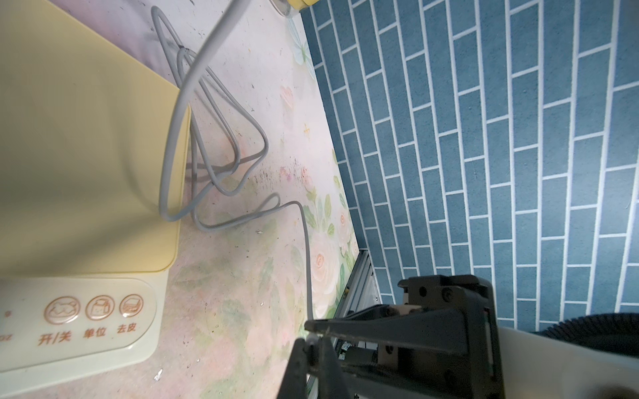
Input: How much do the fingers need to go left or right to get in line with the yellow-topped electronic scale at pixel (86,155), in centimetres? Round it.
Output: My estimate is 12 cm left.
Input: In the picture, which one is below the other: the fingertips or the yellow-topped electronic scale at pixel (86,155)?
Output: In the picture, the fingertips are below the yellow-topped electronic scale at pixel (86,155).
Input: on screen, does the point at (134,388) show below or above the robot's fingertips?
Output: In the picture, the point at (134,388) is below the robot's fingertips.
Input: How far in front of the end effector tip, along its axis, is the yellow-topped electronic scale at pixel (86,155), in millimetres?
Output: Roughly 58 mm ahead of the tips.
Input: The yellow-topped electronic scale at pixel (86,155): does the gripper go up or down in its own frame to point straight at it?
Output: Move the gripper up.
